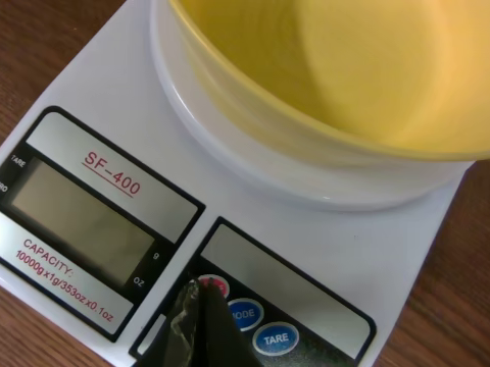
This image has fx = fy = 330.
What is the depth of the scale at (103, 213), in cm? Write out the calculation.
Real size ≈ 15.2 cm
Opposite edges: (22, 120), (395, 320)
Size in pixels = √((395 − 22)² + (320 − 120)²) = 423 px
Depth = focal length × real size / size in pixels = 330 × 15.2 / 423 = 11.9 cm
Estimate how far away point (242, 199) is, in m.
0.119
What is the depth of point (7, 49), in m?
0.146
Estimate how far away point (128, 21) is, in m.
0.129
